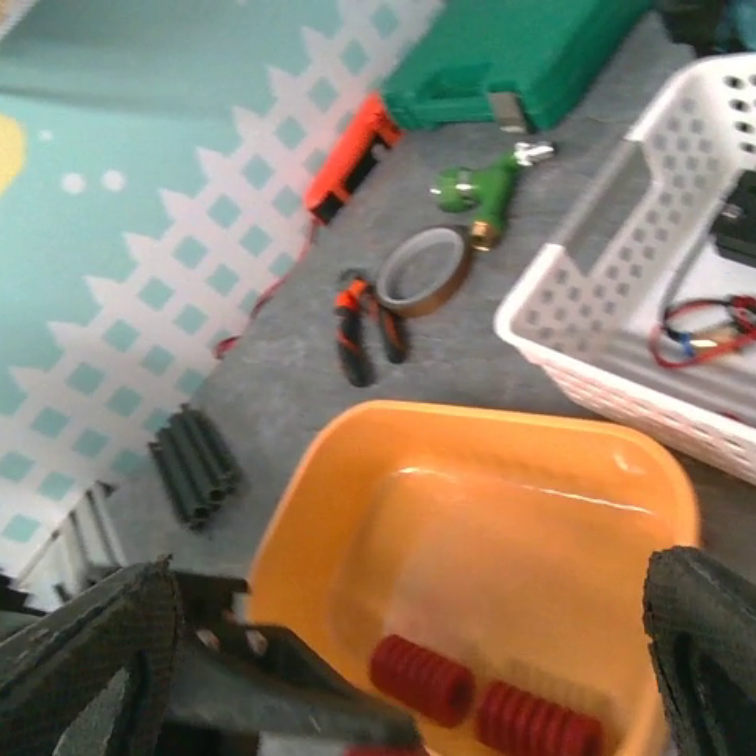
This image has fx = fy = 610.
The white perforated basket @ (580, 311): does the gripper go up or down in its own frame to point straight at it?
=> In the gripper frame, the vertical direction toward the white perforated basket @ (580, 311) is down.
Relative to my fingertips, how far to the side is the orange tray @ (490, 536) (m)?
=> For the orange tray @ (490, 536): 0.055 m to the right.
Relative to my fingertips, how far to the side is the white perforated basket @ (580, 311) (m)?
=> For the white perforated basket @ (580, 311): 0.106 m to the right.
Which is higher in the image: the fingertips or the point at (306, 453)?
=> In the image, the point at (306, 453) appears higher than the fingertips.
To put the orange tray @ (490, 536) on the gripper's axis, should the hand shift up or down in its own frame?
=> In the end effector's frame, pointing straight at the orange tray @ (490, 536) requires the gripper to move down.
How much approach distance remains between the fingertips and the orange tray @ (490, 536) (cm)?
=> 21.0 cm along the approach axis.
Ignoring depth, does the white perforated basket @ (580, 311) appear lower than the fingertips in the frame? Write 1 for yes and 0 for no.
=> 0.
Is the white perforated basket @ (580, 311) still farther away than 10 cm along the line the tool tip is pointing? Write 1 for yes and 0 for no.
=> 1
